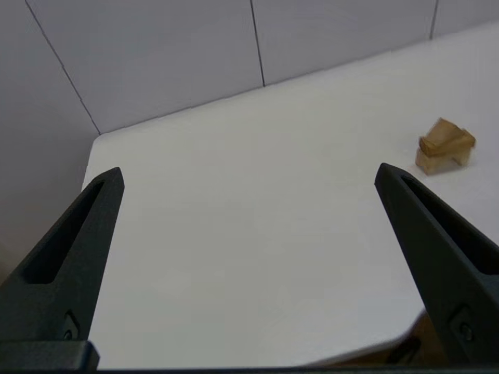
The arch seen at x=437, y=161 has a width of 3.0 inches.
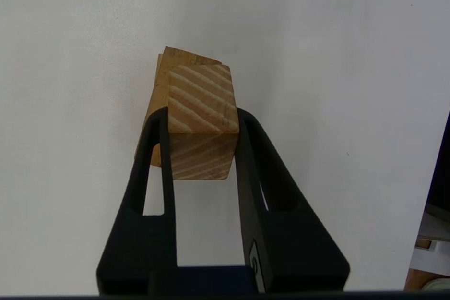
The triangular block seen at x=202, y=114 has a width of 1.0 inches.
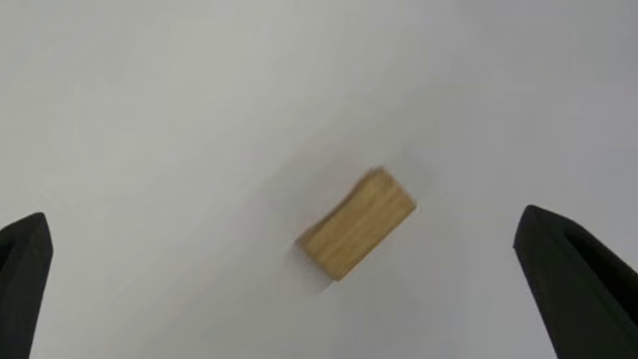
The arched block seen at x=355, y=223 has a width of 1.2 inches.
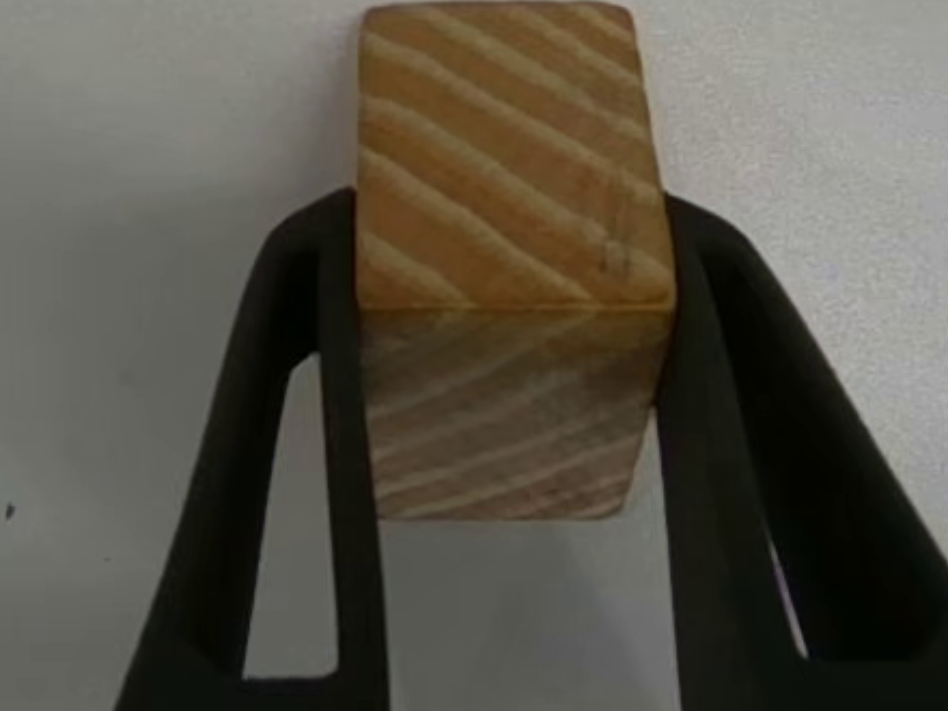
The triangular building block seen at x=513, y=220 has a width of 1.0 inches.
